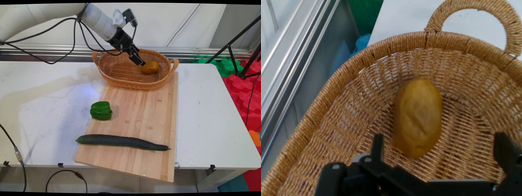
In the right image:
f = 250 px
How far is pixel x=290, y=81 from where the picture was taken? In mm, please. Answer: About 444 mm from the camera.
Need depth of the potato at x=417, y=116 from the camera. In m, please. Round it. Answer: Its depth is about 0.26 m.
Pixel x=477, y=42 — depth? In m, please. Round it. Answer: Roughly 0.28 m from the viewpoint.
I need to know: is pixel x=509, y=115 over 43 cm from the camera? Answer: No.
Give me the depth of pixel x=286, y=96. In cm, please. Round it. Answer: The depth is 44 cm.
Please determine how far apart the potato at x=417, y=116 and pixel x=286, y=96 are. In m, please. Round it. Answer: Approximately 0.28 m.
